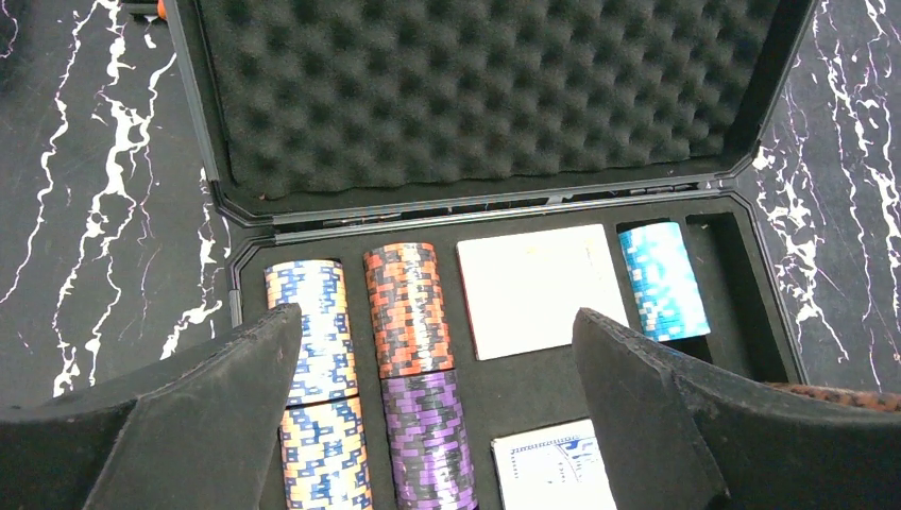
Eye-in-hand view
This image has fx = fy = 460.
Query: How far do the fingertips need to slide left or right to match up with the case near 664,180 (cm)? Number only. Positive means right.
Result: +14.5
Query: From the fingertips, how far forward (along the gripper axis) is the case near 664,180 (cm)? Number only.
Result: 14.5
